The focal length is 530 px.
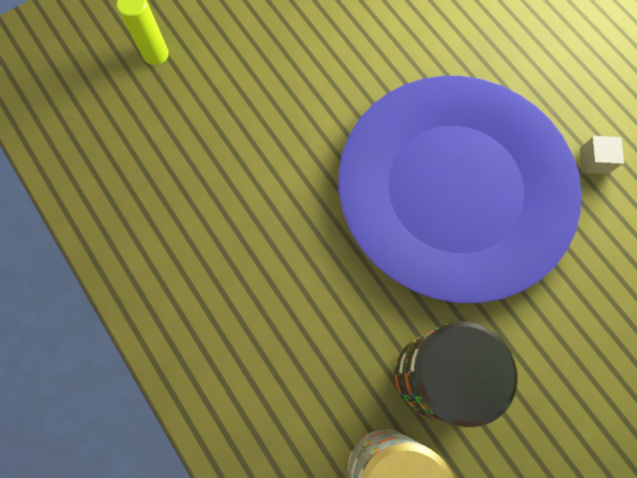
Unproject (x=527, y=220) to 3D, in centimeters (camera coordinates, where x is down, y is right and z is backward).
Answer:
(-1.8, 20.4, -51.6)

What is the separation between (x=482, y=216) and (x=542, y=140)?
101 millimetres

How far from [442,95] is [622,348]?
11.77 inches

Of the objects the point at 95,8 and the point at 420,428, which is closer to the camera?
the point at 420,428

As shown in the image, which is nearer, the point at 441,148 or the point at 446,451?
the point at 446,451

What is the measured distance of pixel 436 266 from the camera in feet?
1.64

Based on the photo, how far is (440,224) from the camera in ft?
1.70

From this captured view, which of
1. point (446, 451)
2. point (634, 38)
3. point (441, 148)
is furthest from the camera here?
point (634, 38)

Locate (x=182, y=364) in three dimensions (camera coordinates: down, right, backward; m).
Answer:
(0.116, -0.125, -0.484)

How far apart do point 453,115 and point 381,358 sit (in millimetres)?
259

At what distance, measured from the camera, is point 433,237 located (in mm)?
513

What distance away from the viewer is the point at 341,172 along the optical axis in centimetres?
51.7

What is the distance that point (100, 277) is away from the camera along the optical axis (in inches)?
19.88

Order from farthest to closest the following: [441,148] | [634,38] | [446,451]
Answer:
[634,38] → [441,148] → [446,451]

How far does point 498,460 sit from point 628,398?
0.439ft

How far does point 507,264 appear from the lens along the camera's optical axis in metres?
0.50

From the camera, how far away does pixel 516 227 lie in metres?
0.52

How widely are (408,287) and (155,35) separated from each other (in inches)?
13.92

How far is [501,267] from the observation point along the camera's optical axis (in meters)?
0.50

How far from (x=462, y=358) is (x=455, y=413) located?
0.128ft

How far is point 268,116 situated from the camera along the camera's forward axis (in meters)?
0.55

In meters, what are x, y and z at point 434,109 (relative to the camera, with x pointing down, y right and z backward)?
(-0.134, 0.120, -0.544)
